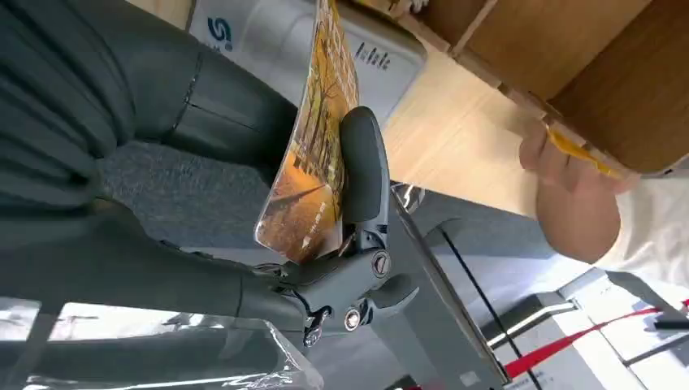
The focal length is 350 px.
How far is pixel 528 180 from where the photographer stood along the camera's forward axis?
44.3cm

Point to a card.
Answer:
(313,155)

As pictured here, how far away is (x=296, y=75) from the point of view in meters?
0.19

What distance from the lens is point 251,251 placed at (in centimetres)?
165.2

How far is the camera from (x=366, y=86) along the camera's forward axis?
215 millimetres

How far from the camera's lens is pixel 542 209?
0.47 m
